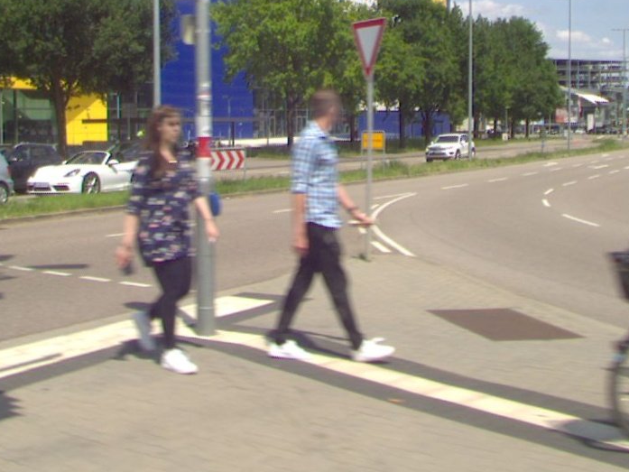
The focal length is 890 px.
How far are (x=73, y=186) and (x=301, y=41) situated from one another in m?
37.8

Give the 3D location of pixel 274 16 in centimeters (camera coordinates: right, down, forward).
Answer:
(-278, -1493, 6162)

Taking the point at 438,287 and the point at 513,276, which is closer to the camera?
the point at 438,287

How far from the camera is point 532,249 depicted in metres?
14.2

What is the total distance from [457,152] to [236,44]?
1693 centimetres

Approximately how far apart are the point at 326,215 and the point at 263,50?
57252mm

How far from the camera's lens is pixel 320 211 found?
621 centimetres

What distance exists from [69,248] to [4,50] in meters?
25.9

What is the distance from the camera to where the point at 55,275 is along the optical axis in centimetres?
1040

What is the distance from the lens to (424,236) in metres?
15.9

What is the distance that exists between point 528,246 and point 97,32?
34.3 meters

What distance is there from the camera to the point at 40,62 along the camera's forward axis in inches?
1543

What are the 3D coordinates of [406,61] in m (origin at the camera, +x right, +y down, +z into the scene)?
(7.70, -14.02, 73.44)

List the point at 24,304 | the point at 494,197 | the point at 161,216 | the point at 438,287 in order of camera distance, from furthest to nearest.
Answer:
the point at 494,197
the point at 438,287
the point at 24,304
the point at 161,216

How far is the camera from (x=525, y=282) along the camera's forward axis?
35.0ft

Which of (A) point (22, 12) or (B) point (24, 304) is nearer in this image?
(B) point (24, 304)

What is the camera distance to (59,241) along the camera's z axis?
14179mm

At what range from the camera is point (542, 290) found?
10025mm

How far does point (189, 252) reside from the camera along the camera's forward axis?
617cm

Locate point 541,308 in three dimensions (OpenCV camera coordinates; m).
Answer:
(2.20, 0.65, 8.83)

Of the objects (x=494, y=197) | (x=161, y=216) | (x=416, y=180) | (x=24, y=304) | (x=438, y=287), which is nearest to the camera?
(x=161, y=216)

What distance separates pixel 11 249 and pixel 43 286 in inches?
143

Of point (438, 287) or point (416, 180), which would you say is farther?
point (416, 180)
